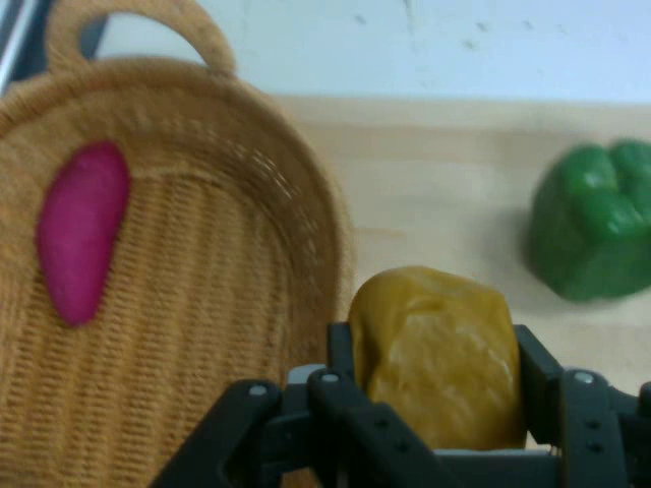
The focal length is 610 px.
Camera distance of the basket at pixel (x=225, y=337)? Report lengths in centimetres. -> Roughly 37.6 centimetres from the viewpoint.
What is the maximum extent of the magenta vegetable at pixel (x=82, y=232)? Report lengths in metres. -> I'd guess 0.106 metres.
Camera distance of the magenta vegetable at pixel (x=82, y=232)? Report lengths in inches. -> Depth: 14.2 inches.
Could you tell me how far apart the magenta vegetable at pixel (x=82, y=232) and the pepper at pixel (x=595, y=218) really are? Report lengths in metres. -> Somewhere around 0.275 metres.
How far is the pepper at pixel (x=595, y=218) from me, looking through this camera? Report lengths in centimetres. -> I'd estimate 28.5 centimetres.
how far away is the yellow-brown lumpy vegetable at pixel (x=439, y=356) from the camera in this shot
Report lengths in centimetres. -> Its depth is about 15.3 centimetres.
